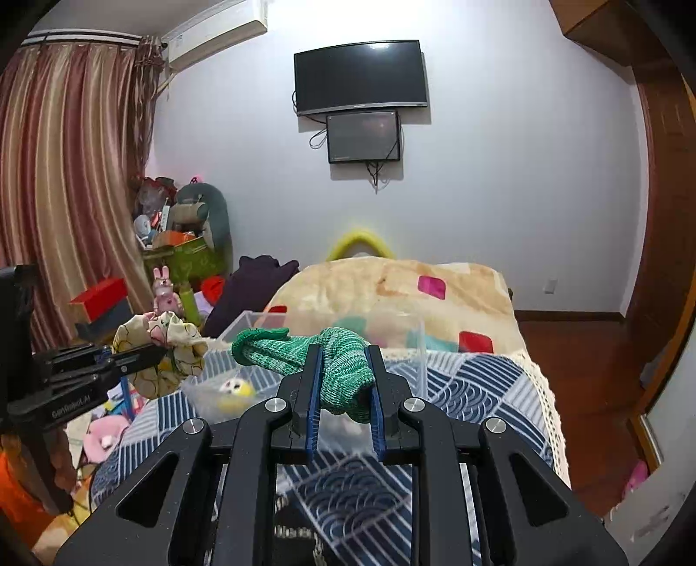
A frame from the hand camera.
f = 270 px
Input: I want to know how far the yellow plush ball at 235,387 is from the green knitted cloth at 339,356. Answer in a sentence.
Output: The real-world distance between the yellow plush ball at 235,387 and the green knitted cloth at 339,356 is approximately 22.7 centimeters.
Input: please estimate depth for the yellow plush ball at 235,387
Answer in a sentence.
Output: From the lens, the yellow plush ball at 235,387 is about 28.6 centimeters away.
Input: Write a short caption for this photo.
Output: Robot gripper holding cloth in a bedroom
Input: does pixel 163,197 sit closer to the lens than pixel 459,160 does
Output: No
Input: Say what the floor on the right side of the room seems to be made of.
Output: The floor seems to be made of reddish-brown wood.
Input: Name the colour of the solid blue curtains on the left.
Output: They aren't solid blue; they're striped red and beige.
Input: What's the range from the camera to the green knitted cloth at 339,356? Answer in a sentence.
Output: The depth at the green knitted cloth at 339,356 is 11.6 centimeters.
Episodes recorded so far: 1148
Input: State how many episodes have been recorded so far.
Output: 1148 episodes
